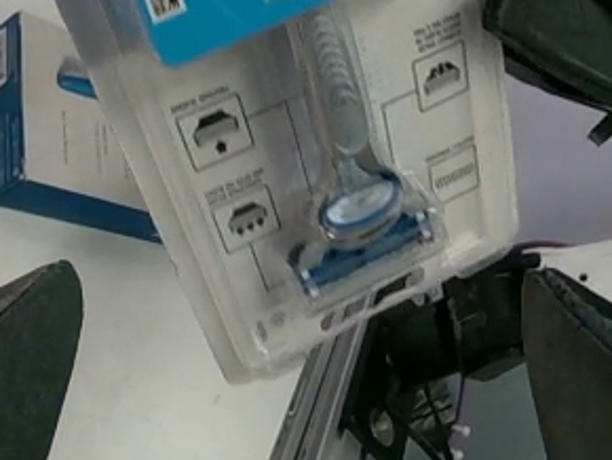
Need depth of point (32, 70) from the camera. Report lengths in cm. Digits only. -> 46.8
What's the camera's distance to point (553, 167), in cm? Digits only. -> 91.7
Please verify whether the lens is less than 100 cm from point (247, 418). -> yep
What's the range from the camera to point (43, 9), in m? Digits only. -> 0.541
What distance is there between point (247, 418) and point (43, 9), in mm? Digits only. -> 300
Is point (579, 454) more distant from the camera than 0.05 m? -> yep
